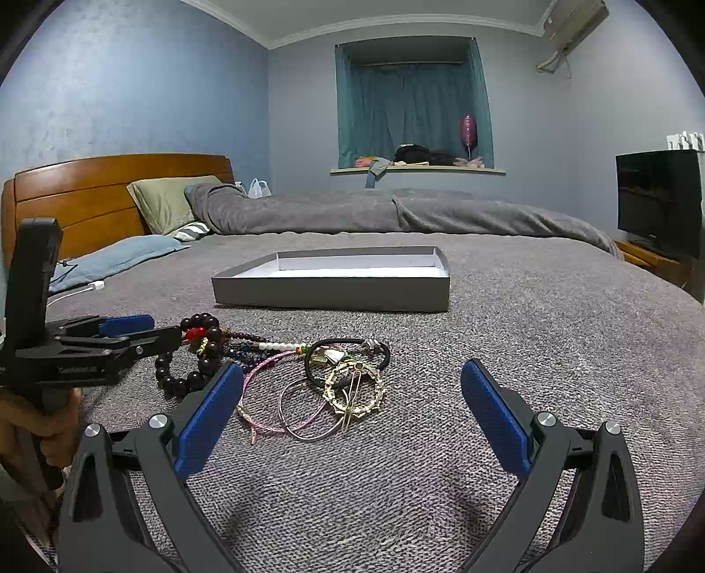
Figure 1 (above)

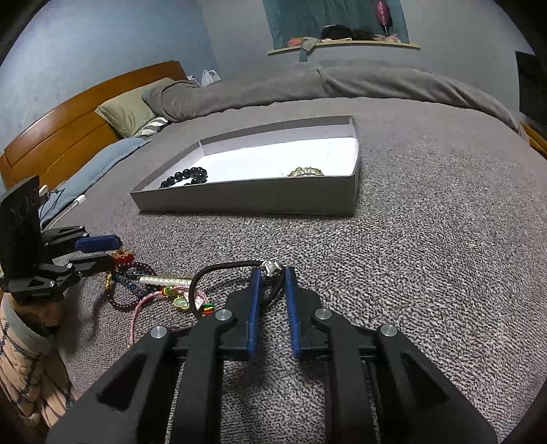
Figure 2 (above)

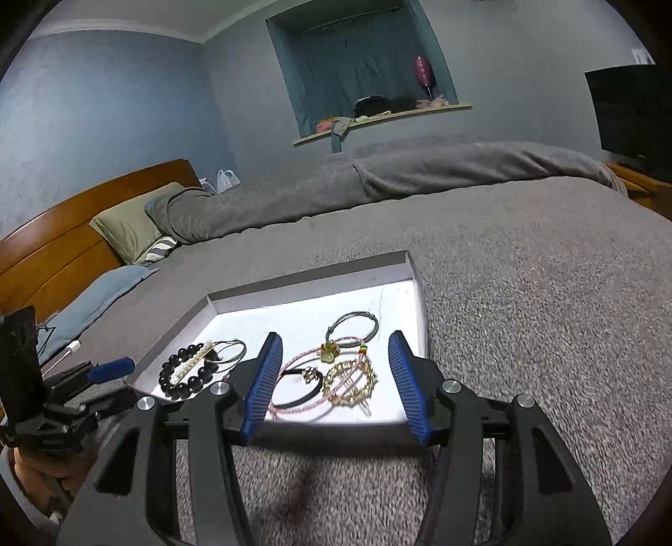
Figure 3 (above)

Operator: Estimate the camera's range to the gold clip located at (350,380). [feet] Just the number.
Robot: 0.6
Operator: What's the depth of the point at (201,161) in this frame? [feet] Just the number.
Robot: 6.2
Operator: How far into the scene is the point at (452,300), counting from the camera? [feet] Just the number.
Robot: 0.7
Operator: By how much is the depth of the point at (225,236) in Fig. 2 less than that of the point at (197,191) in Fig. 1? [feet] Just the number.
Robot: 3.5
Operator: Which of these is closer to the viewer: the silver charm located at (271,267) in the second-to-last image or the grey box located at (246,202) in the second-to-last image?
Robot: silver charm
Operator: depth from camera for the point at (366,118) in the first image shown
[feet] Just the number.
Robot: 8.5
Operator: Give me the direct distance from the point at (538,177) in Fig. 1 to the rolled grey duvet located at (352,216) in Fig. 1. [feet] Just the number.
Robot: 6.8
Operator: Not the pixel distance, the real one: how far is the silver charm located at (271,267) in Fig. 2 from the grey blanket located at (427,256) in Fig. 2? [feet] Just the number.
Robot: 0.3
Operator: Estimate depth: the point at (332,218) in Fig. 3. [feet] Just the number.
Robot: 2.1
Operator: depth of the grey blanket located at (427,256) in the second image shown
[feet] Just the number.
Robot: 0.4
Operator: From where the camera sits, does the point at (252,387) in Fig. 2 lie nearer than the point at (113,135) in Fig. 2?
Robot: Yep.
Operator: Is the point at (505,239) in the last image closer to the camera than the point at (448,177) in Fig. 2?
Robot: Nope.
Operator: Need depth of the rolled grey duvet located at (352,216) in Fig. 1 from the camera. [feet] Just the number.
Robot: 3.1
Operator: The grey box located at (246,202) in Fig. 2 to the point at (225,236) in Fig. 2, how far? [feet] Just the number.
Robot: 0.1
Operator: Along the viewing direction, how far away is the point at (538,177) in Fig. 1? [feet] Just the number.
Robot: 6.1
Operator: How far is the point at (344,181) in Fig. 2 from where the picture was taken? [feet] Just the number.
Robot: 0.5
